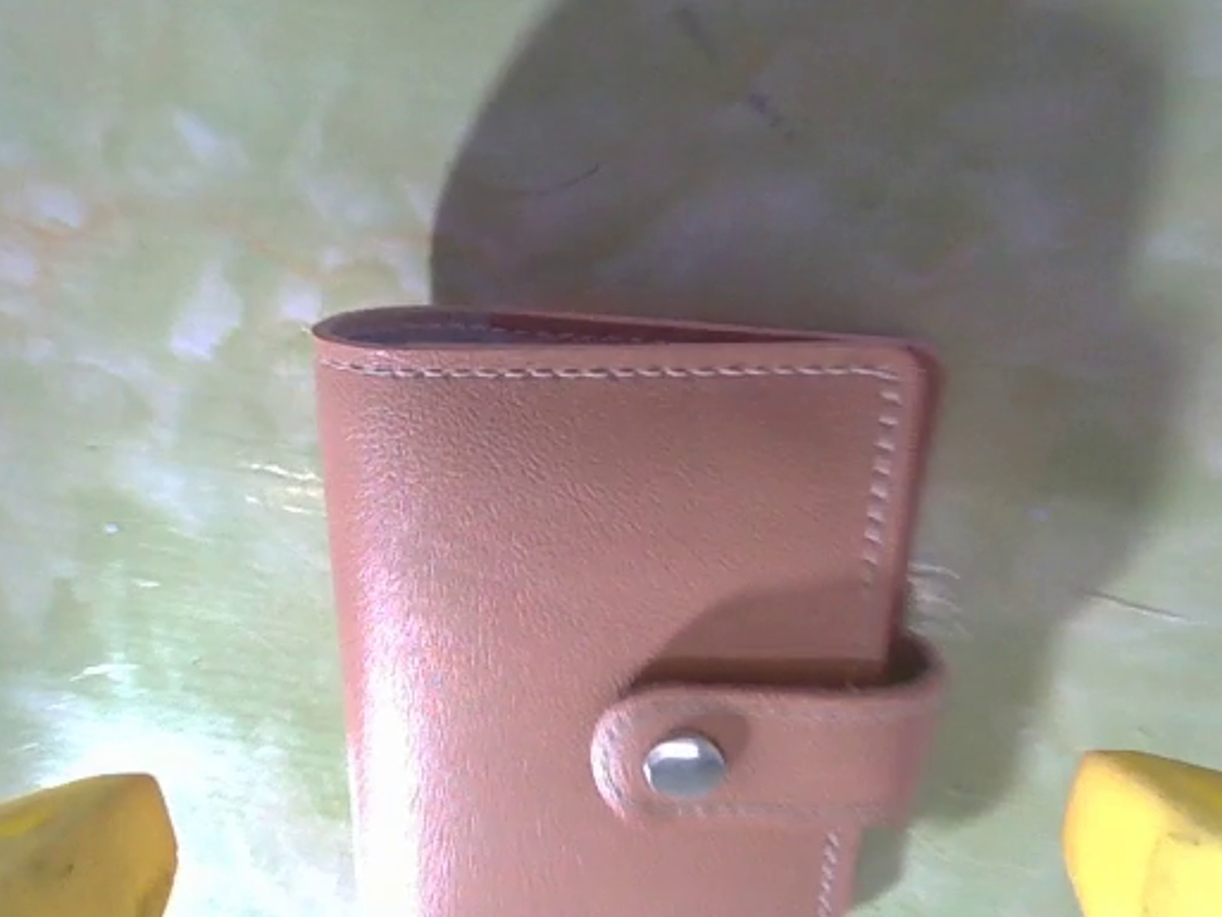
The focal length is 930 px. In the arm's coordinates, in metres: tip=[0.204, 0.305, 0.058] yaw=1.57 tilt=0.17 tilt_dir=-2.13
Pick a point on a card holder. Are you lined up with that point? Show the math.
Card holder: at (618, 660)
Spot straight below the gripper: (641, 682)
Error right in the picture ≈ -0.003 m
Error up in the picture ≈ 0.002 m
Picture right, in the arm's axes = (cos(yaw), sin(yaw)) = (cos(1.57), sin(1.57)) = (0.001, 1.000)
Picture up, in the arm's axes = (-sin(yaw), cos(yaw)) = (-1.000, 0.001)
Move = error right * picture right + error up * picture up = -0.003 * (0.001, 1.000) + 0.002 * (-1.000, 0.001) = (-0.002, -0.003) m
Goal = tip + move = (0.204, 0.305) + (-0.002, -0.003) = (0.202, 0.302) m
Distance to move = sqrt((-0.002)^2 + (-0.003)^2) = 0.004 m
Lined up (within 0.02 m)? 0.004 < 0.02, so yes
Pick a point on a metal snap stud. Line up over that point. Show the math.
Metal snap stud: at (682, 765)
Spot straight below the gripper: (641, 682)
Error right in the picture ≈ 0.005 m
Error up in the picture ≈ -0.011 m
Picture right, in the arm's axes = (cos(yaw), sin(yaw)) = (cos(1.57), sin(1.57)) = (0.001, 1.000)
Picture up, in the arm's axes = (-sin(yaw), cos(yaw)) = (-1.000, 0.001)
Move = error right * picture right + error up * picture up = 0.005 * (0.001, 1.000) + (-0.011) * (-1.000, 0.001) = (0.011, 0.005) m
Goal = tip + move = (0.204, 0.305) + (0.011, 0.005) = (0.215, 0.310) m
Distance to move = sqrt(0.011^2 + 0.005^2) = 0.012 m
Lined up already (within 0.02 m)? 0.012 < 0.02, so yes
